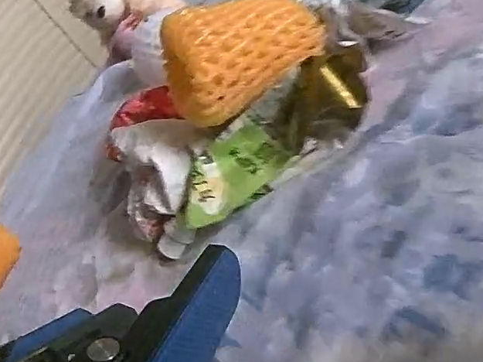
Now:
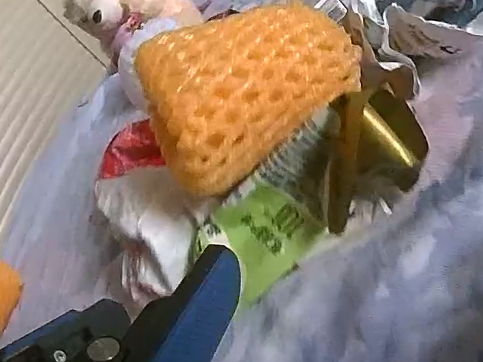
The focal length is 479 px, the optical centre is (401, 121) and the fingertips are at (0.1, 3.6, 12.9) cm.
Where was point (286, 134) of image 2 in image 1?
[268, 84]
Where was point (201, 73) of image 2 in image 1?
[211, 33]
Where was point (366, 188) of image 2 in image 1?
[324, 131]
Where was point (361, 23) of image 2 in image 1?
[328, 12]
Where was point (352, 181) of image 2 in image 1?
[311, 119]
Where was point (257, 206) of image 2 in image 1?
[242, 142]
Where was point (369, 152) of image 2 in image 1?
[324, 98]
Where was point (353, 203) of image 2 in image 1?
[314, 141]
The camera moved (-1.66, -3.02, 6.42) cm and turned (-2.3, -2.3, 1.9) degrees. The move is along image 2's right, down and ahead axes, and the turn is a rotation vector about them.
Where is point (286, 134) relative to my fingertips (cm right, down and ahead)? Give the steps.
In image 1: (268, 84)
Lens distortion: small
Without the rotation = (268, 84) rotated by (2.3, 2.3, -1.9) degrees = (287, 69)
Parallax in y = 69 − 134 = -65 px
Pixels from centre = 69 − 121 = -52 px
Depth = (focal length × move down − pixels from centre × move ahead) ÷ parallax = (479 × (-3.02) − (-52) × 6.42) ÷ (-65) = (-1446.58 − (-333.84)) ÷ (-65) = -1112.74 ÷ (-65) = 17.1 cm
Right of the camera = (x − centre x) × depth ÷ focal length = (286 − 401) × 17.1 ÷ 479 = -4.1 cm
Down from the camera = (y − centre y) × depth ÷ focal length = (134 − 121) × 17.1 ÷ 479 = 0.5 cm
From the fingertips = (right, down, depth) − fingertips = (-4.1, 0.5, 17.1) − (0.1, 3.6, 12.9) = (-4.2, -3.1, 4.2) cm
Between the fingers? no
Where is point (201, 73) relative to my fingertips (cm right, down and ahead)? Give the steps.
In image 1: (211, 33)
Lens distortion: too large to triangulate
Estimated depth ≈ 14.2 cm
Right of the camera ≈ -6.4 cm
Down from the camera ≈ -1.5 cm
From the fingertips = (right, down, depth) − fingertips = (-6.4, -1.5, 14.2) − (0.1, 3.6, 12.9) = (-6.5, -5.1, 1.3) cm
Between the fingers? no
